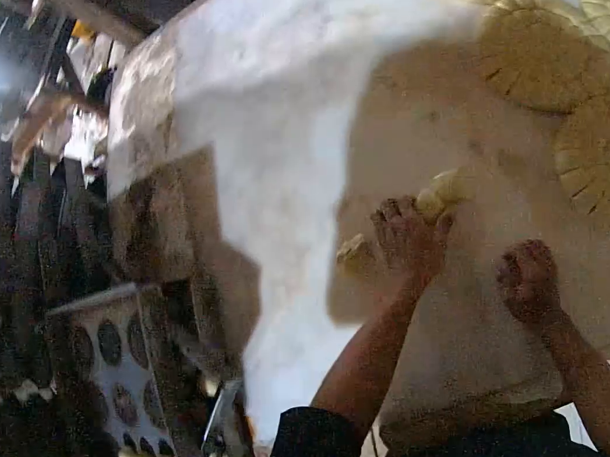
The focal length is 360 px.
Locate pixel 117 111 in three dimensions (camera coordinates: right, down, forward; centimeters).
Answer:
(-59.1, -35.0, 94.8)

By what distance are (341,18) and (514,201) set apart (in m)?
0.508

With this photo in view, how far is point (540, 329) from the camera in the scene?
415 millimetres

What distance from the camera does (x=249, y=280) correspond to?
0.644 metres

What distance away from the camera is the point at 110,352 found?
603mm

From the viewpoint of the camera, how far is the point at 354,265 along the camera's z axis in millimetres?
548

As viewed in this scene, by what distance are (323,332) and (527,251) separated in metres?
0.345

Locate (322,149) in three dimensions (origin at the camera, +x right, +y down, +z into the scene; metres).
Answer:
(0.029, -0.138, 0.623)

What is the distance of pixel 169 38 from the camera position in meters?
0.920

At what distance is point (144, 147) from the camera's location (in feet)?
2.751

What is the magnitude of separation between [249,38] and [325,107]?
0.314m

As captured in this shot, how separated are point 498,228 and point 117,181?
89.1cm

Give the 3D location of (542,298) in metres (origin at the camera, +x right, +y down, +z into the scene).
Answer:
(0.332, 0.100, 0.419)

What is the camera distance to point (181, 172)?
0.763 m

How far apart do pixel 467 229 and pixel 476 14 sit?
0.415 m

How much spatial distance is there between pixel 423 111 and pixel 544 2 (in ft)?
1.152

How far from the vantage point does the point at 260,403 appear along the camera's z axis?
1.949ft

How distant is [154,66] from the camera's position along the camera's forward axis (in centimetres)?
91.5
